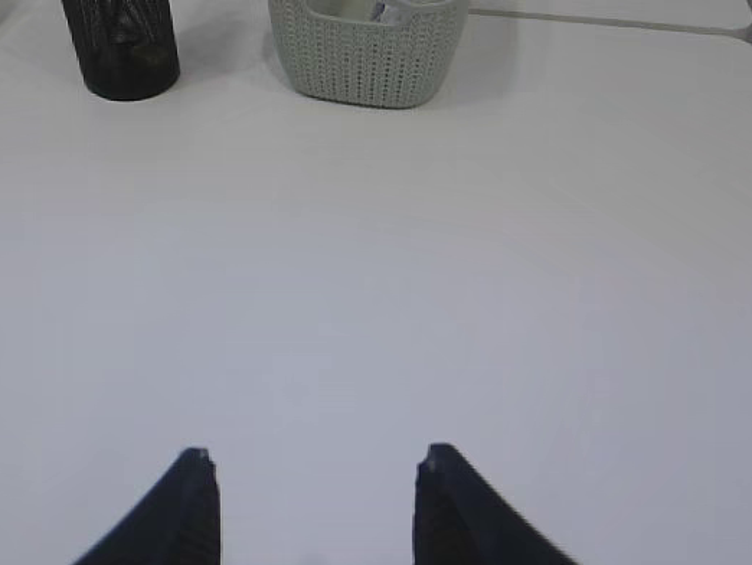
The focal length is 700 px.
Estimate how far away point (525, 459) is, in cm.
37.0
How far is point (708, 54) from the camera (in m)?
0.616
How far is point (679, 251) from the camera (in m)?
0.464
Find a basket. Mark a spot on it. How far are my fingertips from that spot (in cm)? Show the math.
Where the fingertips would meet: pixel (315, 467), depth: about 12.1 cm
Basket: pixel (357, 54), depth: about 53.4 cm
Ahead = object depth - fingertip depth = 53.4 - 12.1 = 41.3 cm
Right of the fingertips: about 2.8 cm
Down from the fingertips: about -22.4 cm
Total distance = sqrt(ahead^2 + right^2 + down^2) = sqrt(41.3^2 + 2.8^2 + (-22.4)^2) = 47.1 cm
